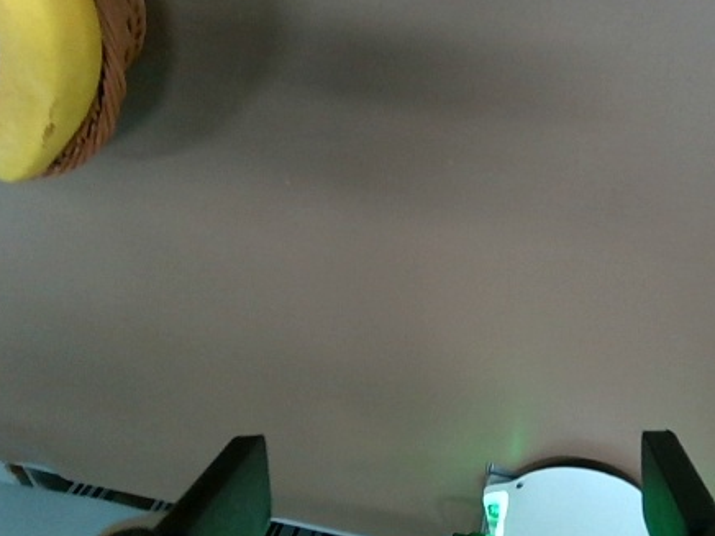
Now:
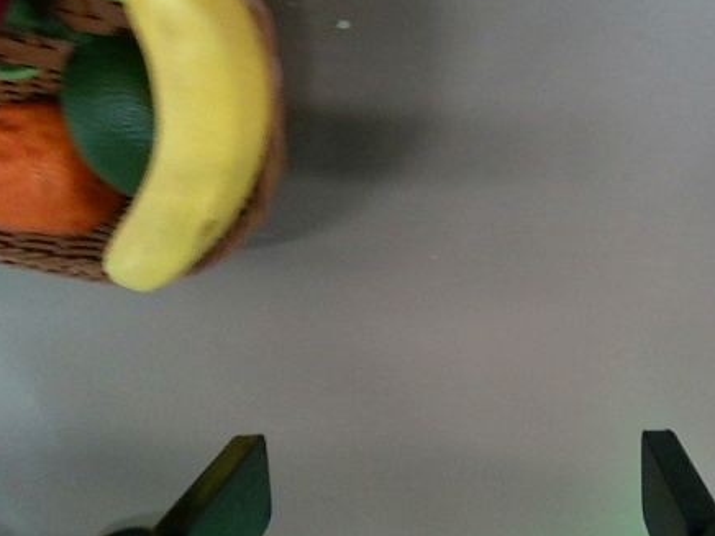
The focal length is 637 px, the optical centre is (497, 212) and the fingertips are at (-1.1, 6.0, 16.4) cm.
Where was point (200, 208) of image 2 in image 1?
[40, 114]
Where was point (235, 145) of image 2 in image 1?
[61, 61]
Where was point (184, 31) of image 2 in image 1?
out of view
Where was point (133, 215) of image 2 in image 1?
out of view
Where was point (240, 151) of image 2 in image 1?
[67, 66]
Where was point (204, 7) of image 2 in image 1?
out of view
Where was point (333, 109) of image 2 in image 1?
[196, 40]
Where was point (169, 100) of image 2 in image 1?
out of view
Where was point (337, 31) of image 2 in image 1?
out of view
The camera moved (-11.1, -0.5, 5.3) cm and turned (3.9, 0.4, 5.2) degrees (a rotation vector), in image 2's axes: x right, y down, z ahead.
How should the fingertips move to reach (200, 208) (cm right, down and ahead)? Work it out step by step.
Match in image 1: (40, 114)
Lens distortion: small
With the camera's turn undone = (40, 114) rotated by (-3.9, -0.4, -5.2) degrees = (31, 199)
Parallax in x = 31 − 200 = -169 px
Pixels from centre = 31 − 497 = -466 px
Depth = (focal length × move right − pixels from centre × move ahead) ÷ parallax = (637 × (-11.1) − (-466) × 5.3) ÷ (-169) = (-7070.7 − (-2469.8)) ÷ (-169) = -4600.9 ÷ (-169) = 27.2 cm
Right of the camera = (x − centre x) × depth ÷ focal length = (200 − 497) × 27.2 ÷ 637 = -12.7 cm
Down from the camera = (y − centre y) × depth ÷ focal length = (208 − 212) × 27.2 ÷ 637 = -0.2 cm
From the fingertips = (right, down, depth) − fingertips = (-12.7, -0.2, 27.2) − (-1.1, 6.0, 16.4) = (-11.6, -6.2, 10.8) cm
Between the fingers? no
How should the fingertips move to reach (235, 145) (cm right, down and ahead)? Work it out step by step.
Match in image 1: (61, 61)
Lens distortion: small
With the camera's turn undone = (61, 61) rotated by (-3.9, -0.4, -5.2) degrees = (50, 145)
Parallax in x = 50 − 235 = -185 px
Pixels from centre = 50 − 497 = -447 px
Depth = (focal length × move right − pixels from centre × move ahead) ÷ parallax = (637 × (-11.1) − (-447) × 5.3) ÷ (-185) = (-7070.7 − (-2369.1)) ÷ (-185) = -4701.6 ÷ (-185) = 25.4 cm
Right of the camera = (x − centre x) × depth ÷ focal length = (235 − 497) × 25.4 ÷ 637 = -10.4 cm
Down from the camera = (y − centre y) × depth ÷ focal length = (145 − 212) × 25.4 ÷ 637 = -2.7 cm
From the fingertips = (right, down, depth) − fingertips = (-10.4, -2.7, 25.4) − (-1.1, 6.0, 16.4) = (-9.3, -8.7, 9.0) cm
Between the fingers? no
